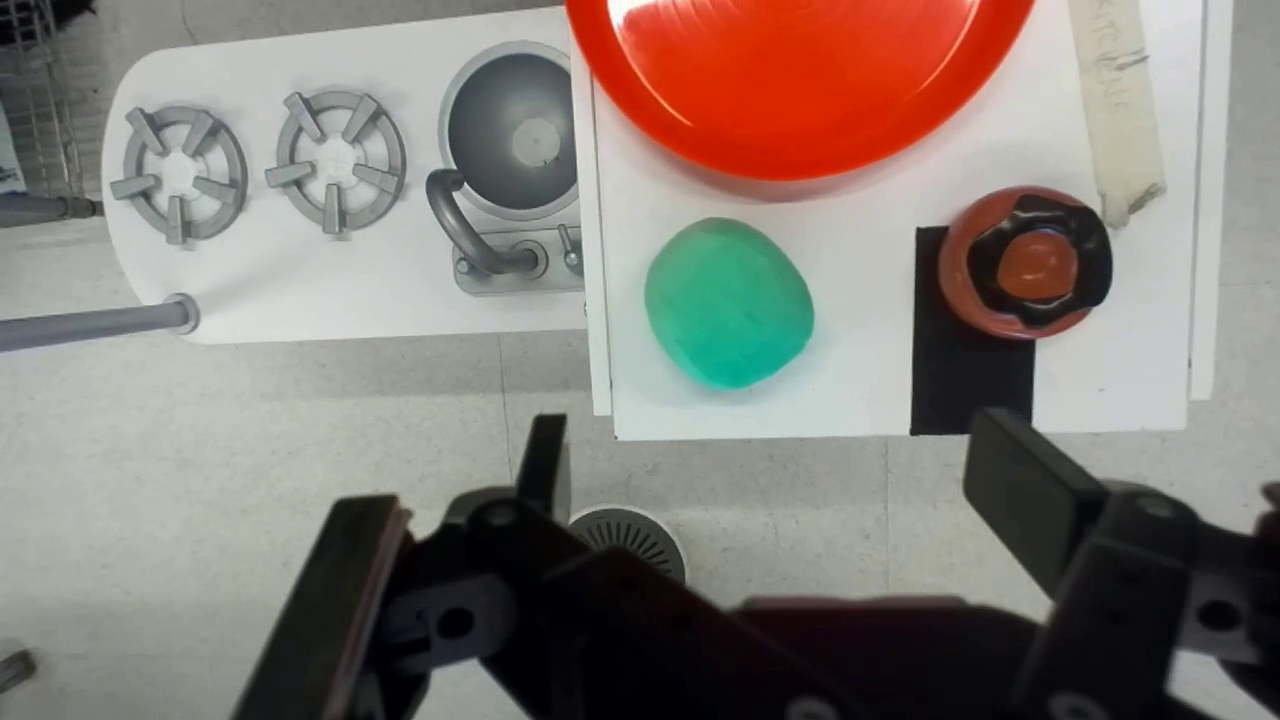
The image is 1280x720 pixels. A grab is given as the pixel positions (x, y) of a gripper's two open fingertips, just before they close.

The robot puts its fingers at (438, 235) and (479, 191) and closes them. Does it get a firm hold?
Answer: Yes

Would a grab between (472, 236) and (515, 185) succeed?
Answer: No

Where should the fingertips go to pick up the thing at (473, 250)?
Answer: [[426, 226], [504, 218]]

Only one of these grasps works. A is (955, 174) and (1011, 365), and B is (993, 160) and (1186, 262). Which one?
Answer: A

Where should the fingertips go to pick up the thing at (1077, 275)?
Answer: [[1002, 360], [1025, 162]]

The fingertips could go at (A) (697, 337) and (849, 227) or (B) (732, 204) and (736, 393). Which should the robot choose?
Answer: B

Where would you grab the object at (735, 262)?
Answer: [[635, 246], [822, 360]]

